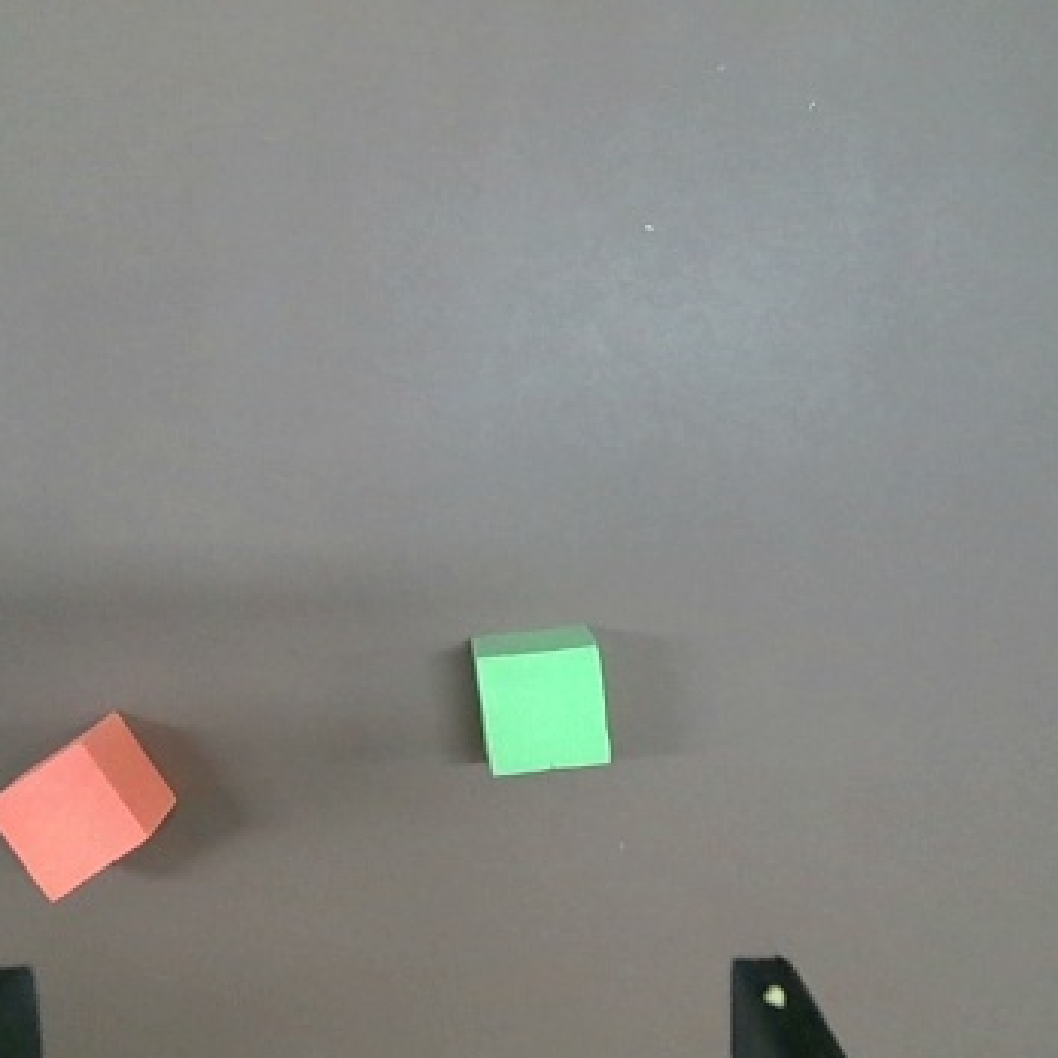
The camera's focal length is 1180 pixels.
Q: To bring the orange block @ column 98, row 801 horizontally closer to the green cube @ column 542, row 697, is moving it leftward in the image the wrong way?
A: yes
Q: Of the orange block @ column 98, row 801 and the green cube @ column 542, row 697, how many sit further left in the photo than the green cube @ column 542, row 697: one or none?
A: one
